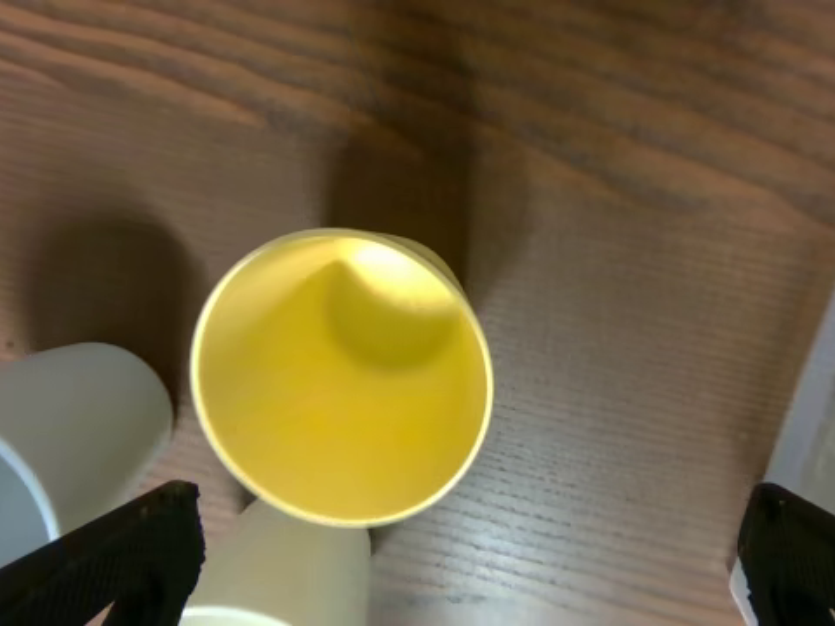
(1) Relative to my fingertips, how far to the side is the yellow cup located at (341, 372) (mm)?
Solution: 44 to the left
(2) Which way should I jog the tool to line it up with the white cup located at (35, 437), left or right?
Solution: left
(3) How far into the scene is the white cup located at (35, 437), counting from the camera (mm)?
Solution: 153
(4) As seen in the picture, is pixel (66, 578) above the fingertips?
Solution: no
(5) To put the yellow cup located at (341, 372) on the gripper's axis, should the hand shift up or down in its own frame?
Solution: down
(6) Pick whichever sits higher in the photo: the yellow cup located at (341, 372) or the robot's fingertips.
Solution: the yellow cup located at (341, 372)
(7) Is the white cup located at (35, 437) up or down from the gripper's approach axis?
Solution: down
